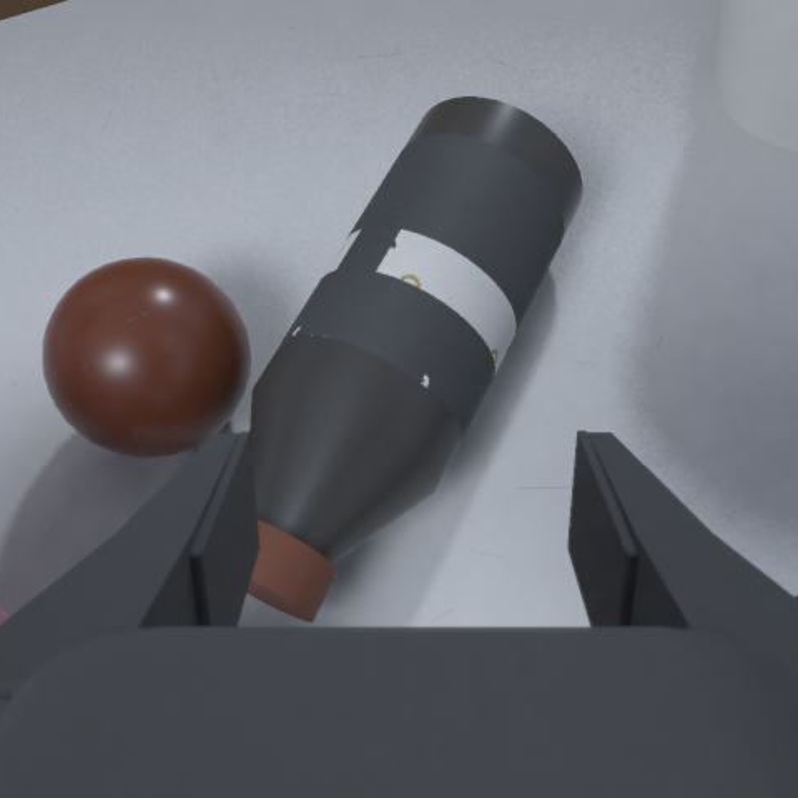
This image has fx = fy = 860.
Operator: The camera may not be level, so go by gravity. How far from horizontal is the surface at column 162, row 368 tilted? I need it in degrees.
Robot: 49
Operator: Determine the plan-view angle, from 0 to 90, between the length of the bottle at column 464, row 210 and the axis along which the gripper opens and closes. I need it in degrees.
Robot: 64
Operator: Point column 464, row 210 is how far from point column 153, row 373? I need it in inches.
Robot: 3.5
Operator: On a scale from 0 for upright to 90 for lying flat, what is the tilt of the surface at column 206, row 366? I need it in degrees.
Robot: 26
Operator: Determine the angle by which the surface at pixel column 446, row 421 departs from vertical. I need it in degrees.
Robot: 21
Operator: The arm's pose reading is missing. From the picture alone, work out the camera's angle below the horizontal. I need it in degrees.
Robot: 61
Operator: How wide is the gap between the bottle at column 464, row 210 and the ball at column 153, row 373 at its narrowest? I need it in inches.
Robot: 0.3
